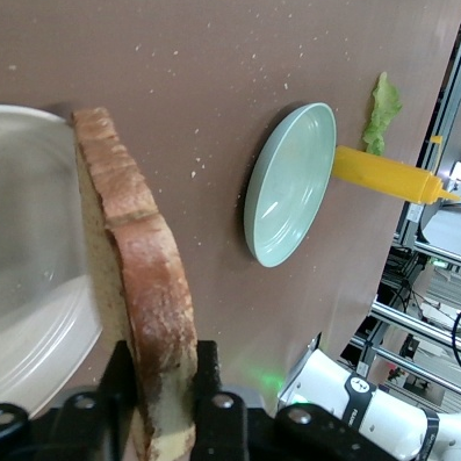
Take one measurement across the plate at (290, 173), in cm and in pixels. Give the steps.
True size ≈ 19.3 cm
Opposite edges: (261, 263), (314, 103)
Size in pixels = √((314 − 261)² + (263 − 103)²) = 169 px
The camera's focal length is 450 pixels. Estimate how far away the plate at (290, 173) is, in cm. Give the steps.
Distance from the camera = focal length × true size / size in pixels = 450 × 19.3 / 169 = 51.4 cm
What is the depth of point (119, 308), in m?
0.144
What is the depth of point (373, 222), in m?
1.118
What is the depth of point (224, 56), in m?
0.372
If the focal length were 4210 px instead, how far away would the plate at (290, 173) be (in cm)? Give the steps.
Distance from the camera = focal length × true size / size in pixels = 4210 × 19.3 / 169 = 480.8 cm
